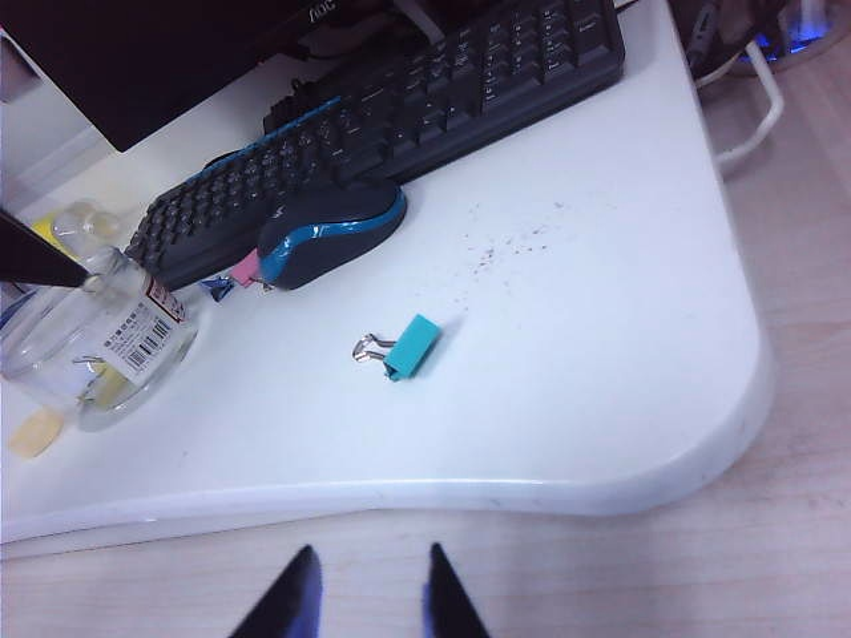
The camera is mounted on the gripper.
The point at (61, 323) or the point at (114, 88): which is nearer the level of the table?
The point at (61, 323)
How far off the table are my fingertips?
79 millimetres
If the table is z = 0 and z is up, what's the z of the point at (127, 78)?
125 millimetres
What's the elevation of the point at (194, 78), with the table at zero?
97 millimetres
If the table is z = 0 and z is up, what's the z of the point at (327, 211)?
29 millimetres
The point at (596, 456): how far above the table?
0 millimetres
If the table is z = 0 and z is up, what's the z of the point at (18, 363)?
62 millimetres
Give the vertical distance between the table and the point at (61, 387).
40 millimetres
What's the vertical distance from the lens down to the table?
153 millimetres
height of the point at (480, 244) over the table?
0 millimetres
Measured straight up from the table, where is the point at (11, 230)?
111 millimetres
